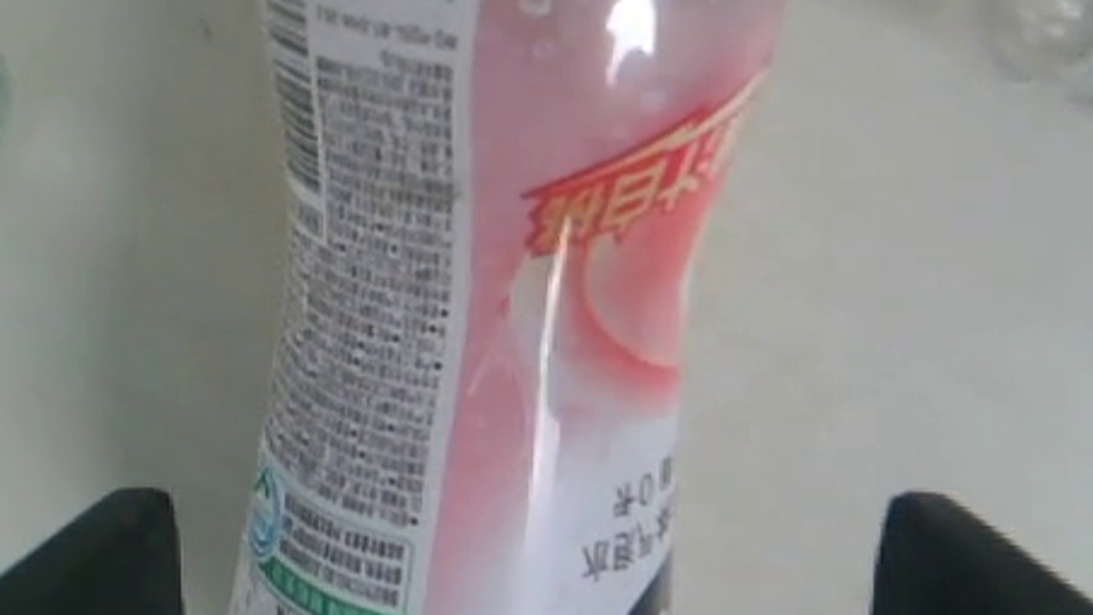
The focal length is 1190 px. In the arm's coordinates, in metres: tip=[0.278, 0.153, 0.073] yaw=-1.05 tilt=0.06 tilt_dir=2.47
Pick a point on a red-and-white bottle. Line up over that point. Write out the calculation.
Red-and-white bottle: at (483, 321)
Going straight down, the gripper lands at: (546, 453)
Gap right in the image ≈ -0.008 m
Gap up in the image ≈ 0.017 m
Image right, in the arm's axes = (cos(yaw), sin(yaw)) = (cos(-1.05), sin(-1.05)) = (0.498, -0.867)
Image up, in the arm's axes = (-sin(yaw), cos(yaw)) = (0.867, 0.498)
Move = gap right × image right + gap up × image up = -0.008 × (0.498, -0.867) + 0.017 × (0.867, 0.498) = (0.011, 0.015) m
Target = tip + move = (0.278, 0.153) + (0.011, 0.015) = (0.289, 0.168) m
Length of the move = √(0.011² + 0.015²) = 0.019 m
Lined up already (within 0.02 m)? 0.019 < 0.02, so yes
